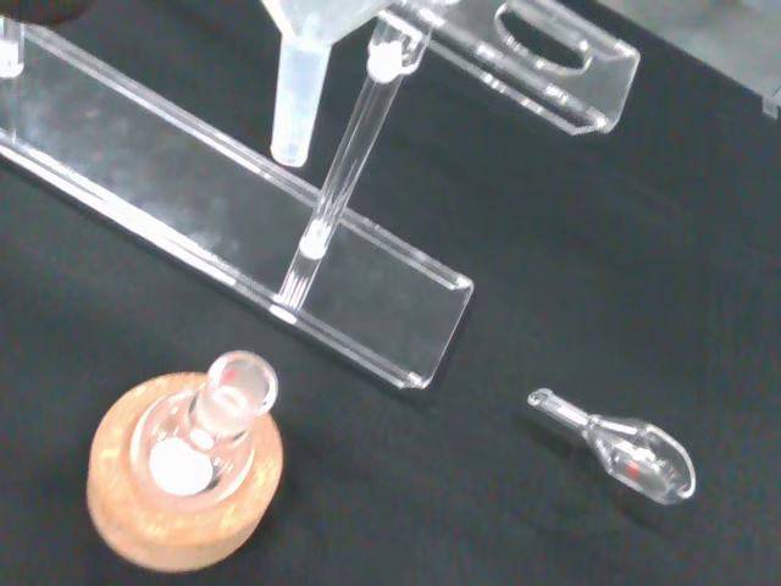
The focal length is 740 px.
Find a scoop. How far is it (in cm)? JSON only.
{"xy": [622, 446], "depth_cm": 44.0}
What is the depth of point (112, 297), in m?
0.386
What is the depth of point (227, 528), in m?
0.305
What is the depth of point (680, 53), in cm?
86.6
